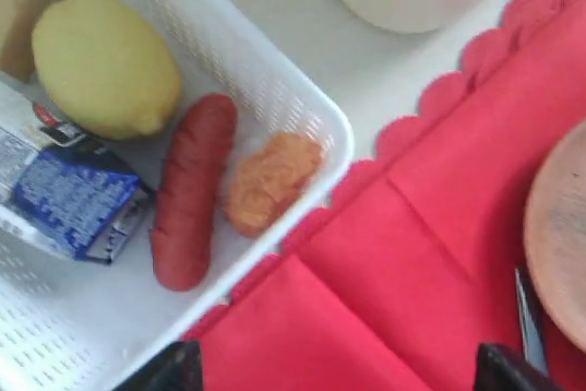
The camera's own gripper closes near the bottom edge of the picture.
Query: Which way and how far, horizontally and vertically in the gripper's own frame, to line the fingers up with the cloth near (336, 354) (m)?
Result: It's 0.002 meters to the left and 0.078 meters down in the gripper's frame.
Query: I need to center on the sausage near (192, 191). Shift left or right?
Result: Left, no doubt.
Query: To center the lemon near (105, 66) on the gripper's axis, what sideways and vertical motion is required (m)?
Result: The alignment correction needed for the lemon near (105, 66) in the tool frame is 0.097 meters to the left and 0.060 meters up.
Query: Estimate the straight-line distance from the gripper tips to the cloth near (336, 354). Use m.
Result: I estimate 0.153 meters.
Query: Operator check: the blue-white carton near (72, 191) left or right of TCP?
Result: That's left.
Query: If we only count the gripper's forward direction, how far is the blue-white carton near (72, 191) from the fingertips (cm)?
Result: Around 10.9 centimeters forward.
